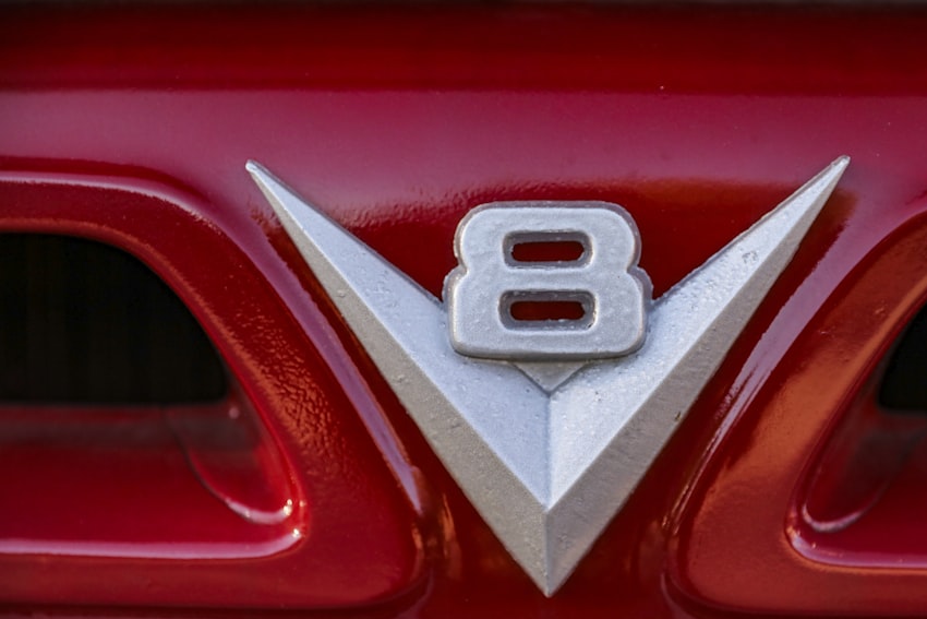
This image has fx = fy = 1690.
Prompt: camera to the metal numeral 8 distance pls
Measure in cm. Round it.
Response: 47

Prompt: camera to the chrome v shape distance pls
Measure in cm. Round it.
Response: 48

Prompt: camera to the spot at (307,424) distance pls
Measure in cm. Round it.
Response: 50

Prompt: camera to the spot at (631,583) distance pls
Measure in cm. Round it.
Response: 50

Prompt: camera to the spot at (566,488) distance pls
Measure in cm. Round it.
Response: 48

